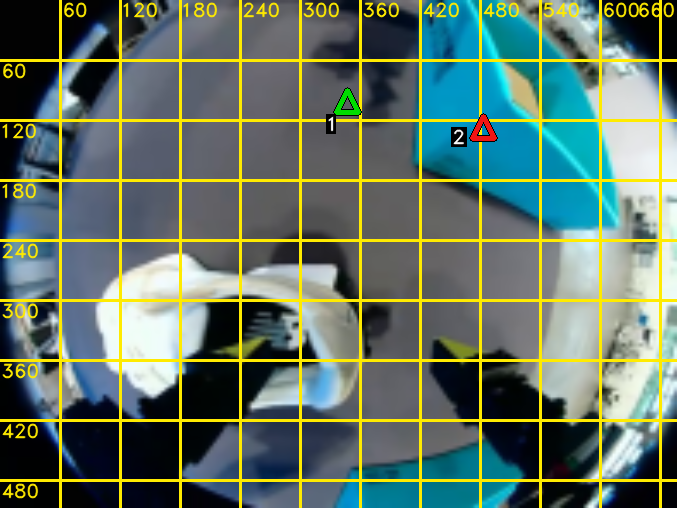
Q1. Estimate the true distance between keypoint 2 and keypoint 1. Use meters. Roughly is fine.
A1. 0.15 metres

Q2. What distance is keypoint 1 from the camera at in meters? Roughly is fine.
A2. 0.20 metres

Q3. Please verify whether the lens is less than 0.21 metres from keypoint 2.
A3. yep

